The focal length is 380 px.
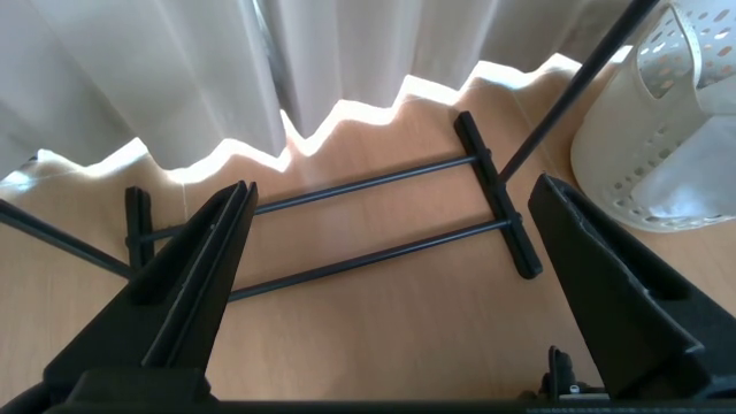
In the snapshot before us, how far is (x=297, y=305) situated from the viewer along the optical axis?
28.41 inches

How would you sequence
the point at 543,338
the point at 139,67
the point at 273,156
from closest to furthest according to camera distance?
the point at 139,67 < the point at 543,338 < the point at 273,156

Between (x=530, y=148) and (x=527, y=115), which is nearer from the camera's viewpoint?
(x=530, y=148)

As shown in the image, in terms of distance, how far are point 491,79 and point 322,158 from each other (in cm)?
49.4

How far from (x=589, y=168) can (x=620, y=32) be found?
0.42 m

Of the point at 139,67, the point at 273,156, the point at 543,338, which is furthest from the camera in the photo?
the point at 273,156

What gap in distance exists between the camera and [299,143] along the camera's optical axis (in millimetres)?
882

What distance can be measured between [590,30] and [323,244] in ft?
2.64

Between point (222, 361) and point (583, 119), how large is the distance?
971mm

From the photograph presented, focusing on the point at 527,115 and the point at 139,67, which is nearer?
the point at 139,67

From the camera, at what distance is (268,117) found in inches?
30.07

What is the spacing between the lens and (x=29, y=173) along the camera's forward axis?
0.82 m

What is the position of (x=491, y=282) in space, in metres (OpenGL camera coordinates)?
(0.254, -0.153, -0.753)

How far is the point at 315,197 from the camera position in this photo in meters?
0.81

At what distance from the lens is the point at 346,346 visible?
693 mm

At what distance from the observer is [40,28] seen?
20.46 inches

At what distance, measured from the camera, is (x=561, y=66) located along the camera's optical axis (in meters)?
0.99

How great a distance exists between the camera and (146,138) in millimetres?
708

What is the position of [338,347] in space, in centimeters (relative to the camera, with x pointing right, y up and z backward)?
(-4.9, -26.2, -69.1)

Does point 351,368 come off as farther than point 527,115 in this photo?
No

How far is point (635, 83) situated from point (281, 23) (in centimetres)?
58.6

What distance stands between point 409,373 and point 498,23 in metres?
0.71

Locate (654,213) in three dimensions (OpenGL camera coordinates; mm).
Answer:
(551, -14, -707)
